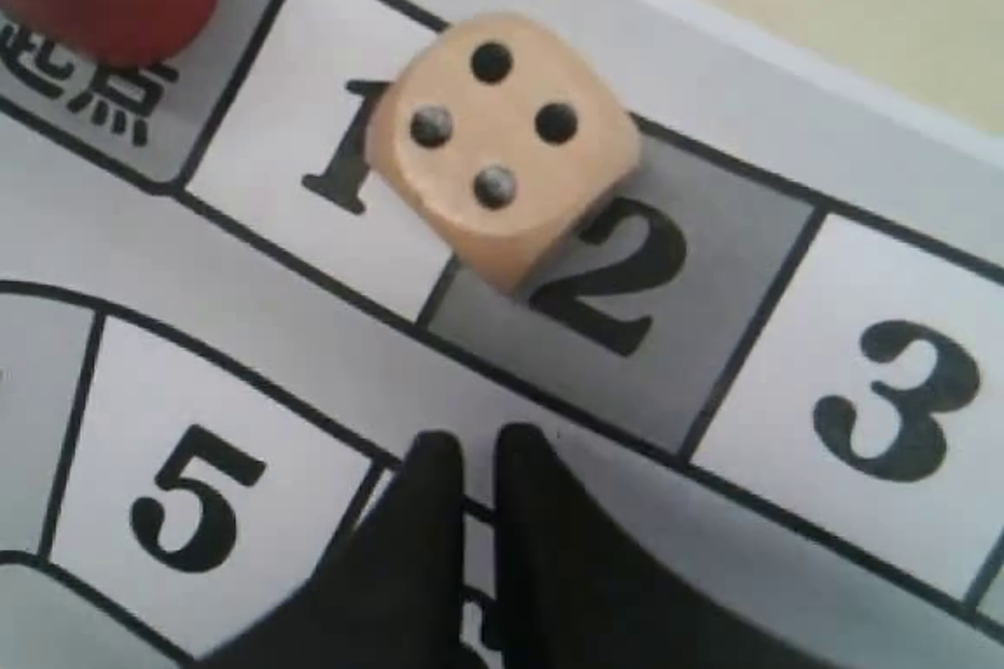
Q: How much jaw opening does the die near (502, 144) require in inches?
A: 1.2
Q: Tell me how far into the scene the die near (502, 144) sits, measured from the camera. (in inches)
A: 4.4
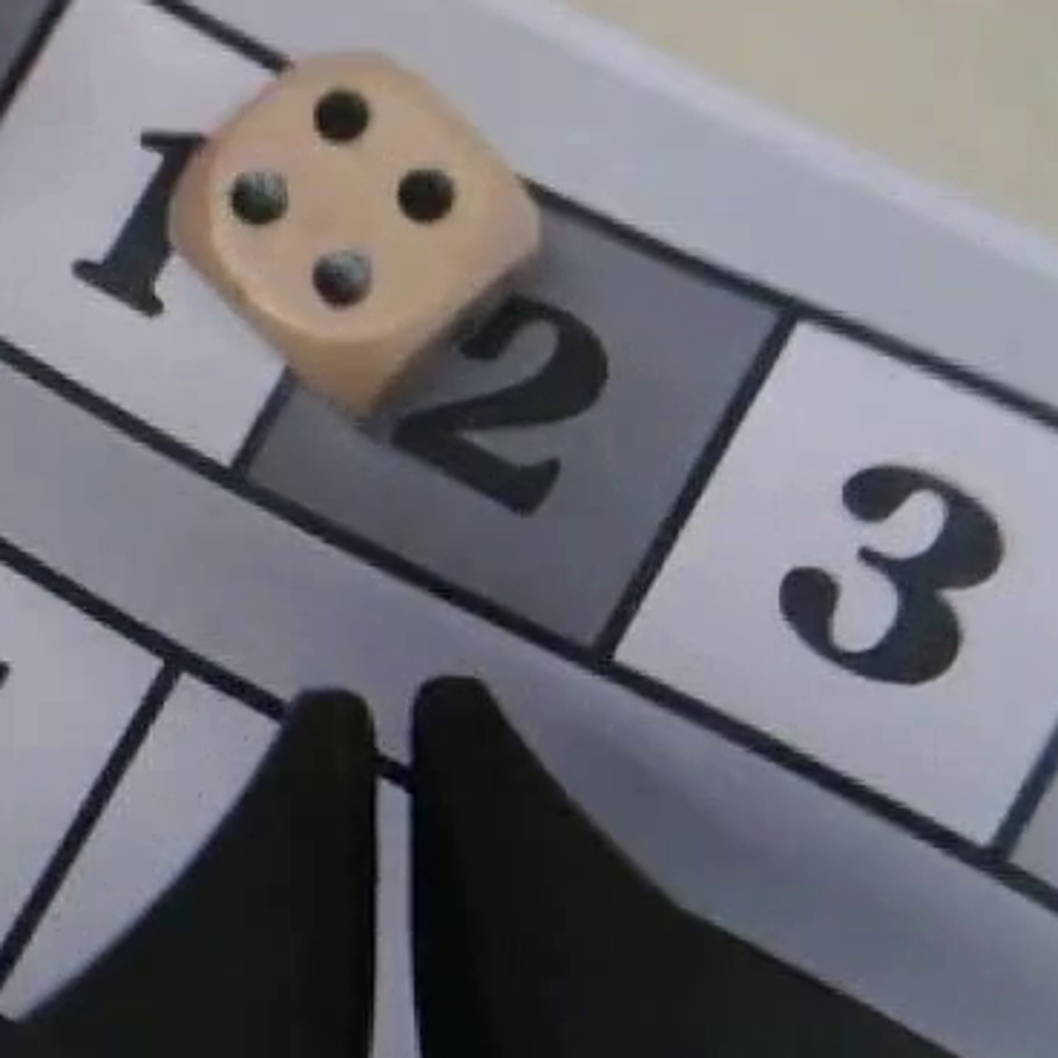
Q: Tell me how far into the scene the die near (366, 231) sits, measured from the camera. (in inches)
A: 5.4
